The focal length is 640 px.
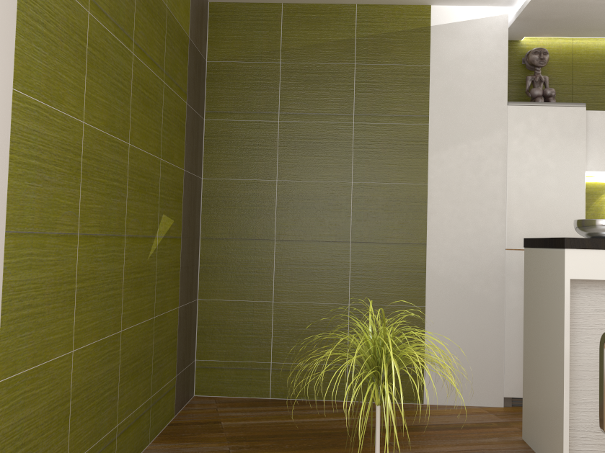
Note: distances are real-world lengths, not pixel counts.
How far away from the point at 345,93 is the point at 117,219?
2180 mm

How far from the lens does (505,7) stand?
172 inches

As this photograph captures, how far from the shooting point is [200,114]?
14.2 feet

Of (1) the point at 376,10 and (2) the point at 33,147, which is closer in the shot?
(2) the point at 33,147

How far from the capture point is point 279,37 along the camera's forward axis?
446 centimetres

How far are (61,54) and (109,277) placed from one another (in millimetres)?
963

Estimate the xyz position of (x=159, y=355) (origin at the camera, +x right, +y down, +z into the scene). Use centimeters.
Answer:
(-78, 70, 350)

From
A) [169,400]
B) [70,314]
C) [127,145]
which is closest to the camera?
[70,314]

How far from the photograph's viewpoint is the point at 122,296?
9.40 ft

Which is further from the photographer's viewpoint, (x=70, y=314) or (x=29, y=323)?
(x=70, y=314)

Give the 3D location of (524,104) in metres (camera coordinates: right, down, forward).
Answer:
(1.53, -0.84, 4.36)

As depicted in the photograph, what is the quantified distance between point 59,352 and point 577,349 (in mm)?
2418

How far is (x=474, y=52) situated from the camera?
4386 millimetres

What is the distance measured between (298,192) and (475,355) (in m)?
1.64

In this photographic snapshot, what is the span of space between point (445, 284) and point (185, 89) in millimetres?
2145

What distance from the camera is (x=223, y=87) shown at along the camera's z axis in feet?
14.7

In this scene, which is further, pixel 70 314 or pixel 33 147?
pixel 70 314

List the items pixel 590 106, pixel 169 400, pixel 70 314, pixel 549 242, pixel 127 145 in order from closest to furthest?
1. pixel 70 314
2. pixel 127 145
3. pixel 549 242
4. pixel 169 400
5. pixel 590 106

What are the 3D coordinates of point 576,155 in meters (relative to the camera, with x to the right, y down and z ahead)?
(1.88, -0.49, 4.34)

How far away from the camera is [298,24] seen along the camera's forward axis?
4.45 m

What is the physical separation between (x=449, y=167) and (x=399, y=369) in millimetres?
2573

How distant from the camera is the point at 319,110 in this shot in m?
4.43

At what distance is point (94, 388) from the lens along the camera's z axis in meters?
2.57
